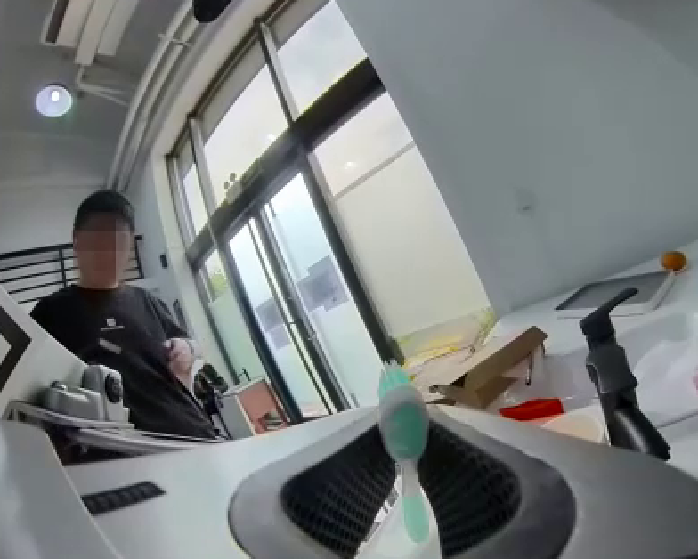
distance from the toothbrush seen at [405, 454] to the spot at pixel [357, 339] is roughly 2254 mm
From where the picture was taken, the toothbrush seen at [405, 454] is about 86 mm away.
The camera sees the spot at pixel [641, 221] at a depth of 760 mm.
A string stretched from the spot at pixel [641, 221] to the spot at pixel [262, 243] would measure 2967 mm.
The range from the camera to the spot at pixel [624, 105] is 702 mm.
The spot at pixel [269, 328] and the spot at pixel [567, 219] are 2864 mm apart.
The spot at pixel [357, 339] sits 2294 mm from the camera.
